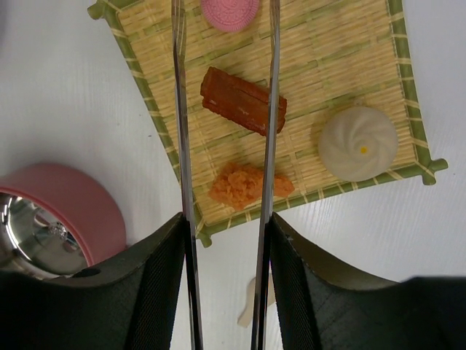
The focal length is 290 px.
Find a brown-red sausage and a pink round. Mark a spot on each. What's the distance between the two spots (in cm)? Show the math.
Brown-red sausage: pixel (237, 98), depth ≈ 22.7 cm
Pink round: pixel (229, 11), depth ≈ 21.4 cm
Difference across the image ≈ 6.3 cm
Depth difference = 22.7 - 21.4 = 1.3 cm
Total distance = sqrt(difference across the image^2 + depth difference^2) = sqrt(6.3^2 + 1.3^2) = 6.4 cm
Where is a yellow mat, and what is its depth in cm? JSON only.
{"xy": [146, 65], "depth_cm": 23.4}
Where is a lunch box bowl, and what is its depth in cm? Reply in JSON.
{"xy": [69, 208], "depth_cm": 23.5}
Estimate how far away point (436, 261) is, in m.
0.283
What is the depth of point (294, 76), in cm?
23.4
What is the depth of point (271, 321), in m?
0.324
